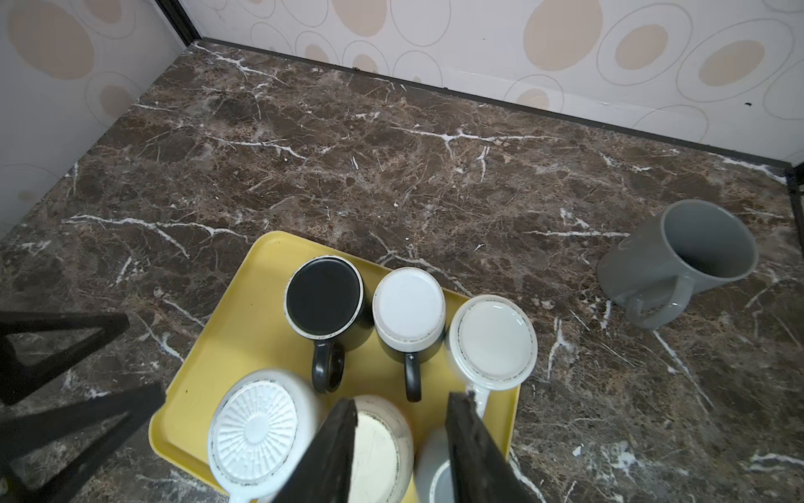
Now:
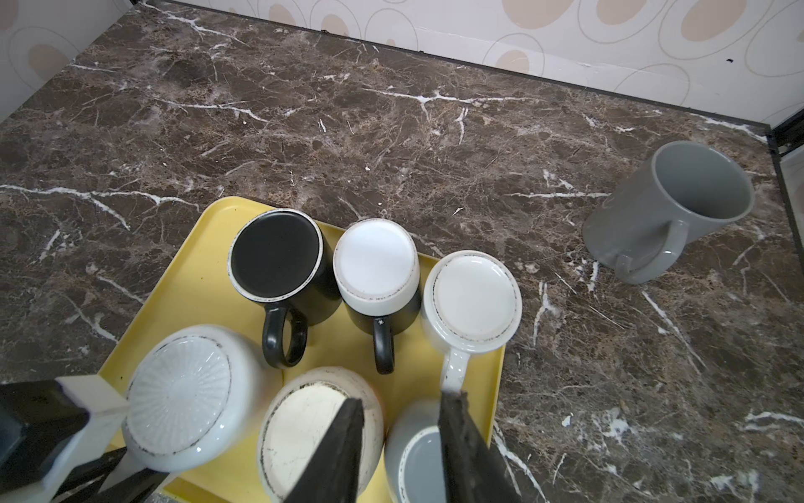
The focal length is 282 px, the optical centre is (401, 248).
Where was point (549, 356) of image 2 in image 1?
[562, 390]
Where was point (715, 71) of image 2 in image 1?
[733, 113]
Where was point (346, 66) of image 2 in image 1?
[376, 105]
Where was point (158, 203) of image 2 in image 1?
[213, 234]
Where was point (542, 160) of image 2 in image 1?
[559, 199]
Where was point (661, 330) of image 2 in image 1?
[670, 369]
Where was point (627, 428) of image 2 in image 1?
[634, 461]
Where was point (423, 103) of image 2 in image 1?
[447, 141]
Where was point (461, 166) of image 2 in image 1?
[482, 204]
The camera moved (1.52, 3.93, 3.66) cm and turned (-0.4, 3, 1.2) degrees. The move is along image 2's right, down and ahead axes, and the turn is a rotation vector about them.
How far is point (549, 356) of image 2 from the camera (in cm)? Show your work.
Same point in image 1: (562, 390)
Lens distortion: small, but non-square pixels can throw off triangulation
Depth by eye ≈ 29.4 cm
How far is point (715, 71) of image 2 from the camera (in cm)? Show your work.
Same point in image 1: (733, 113)
Lens distortion: small, but non-square pixels can throw off triangulation
Depth by eye ≈ 41.2 cm
